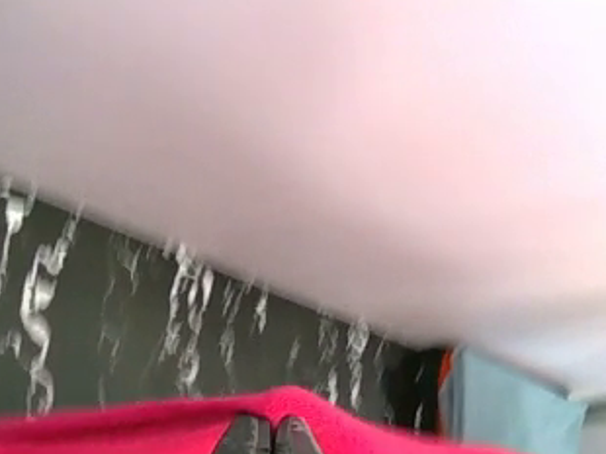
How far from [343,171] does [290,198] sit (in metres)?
0.06

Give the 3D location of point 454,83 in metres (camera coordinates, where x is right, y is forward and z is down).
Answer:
(0.086, 0.450, -0.080)

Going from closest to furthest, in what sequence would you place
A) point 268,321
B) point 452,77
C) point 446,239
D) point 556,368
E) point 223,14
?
point 223,14 → point 452,77 → point 446,239 → point 268,321 → point 556,368

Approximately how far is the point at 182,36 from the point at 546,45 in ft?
0.63

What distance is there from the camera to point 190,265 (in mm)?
662

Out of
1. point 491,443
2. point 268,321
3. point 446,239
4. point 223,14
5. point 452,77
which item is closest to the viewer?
point 223,14

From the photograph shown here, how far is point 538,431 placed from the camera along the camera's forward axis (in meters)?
0.88

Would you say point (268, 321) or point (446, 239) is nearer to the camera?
point (446, 239)

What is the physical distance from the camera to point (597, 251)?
63.7cm

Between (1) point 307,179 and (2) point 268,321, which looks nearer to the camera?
(1) point 307,179

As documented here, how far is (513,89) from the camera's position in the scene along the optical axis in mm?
454

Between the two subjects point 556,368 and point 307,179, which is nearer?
point 307,179

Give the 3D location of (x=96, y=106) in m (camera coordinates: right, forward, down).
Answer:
(-0.128, 0.484, -0.073)

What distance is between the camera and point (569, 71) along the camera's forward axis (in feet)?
1.44

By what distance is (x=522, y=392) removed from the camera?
88.1 centimetres

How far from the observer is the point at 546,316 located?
2.513ft

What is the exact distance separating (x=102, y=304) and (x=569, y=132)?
35.5cm

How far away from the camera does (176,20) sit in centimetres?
41.3

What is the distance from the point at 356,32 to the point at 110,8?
128 mm

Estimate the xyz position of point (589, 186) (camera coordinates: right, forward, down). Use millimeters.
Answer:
(200, 546, -27)

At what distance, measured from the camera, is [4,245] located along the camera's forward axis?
0.54m

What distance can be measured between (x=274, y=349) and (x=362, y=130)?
0.28 metres

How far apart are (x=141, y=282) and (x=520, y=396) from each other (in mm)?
486
